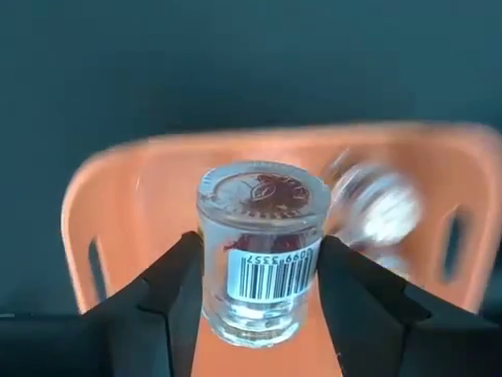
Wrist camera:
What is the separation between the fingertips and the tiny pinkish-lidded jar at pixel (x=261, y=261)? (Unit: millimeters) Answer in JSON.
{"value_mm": 24}

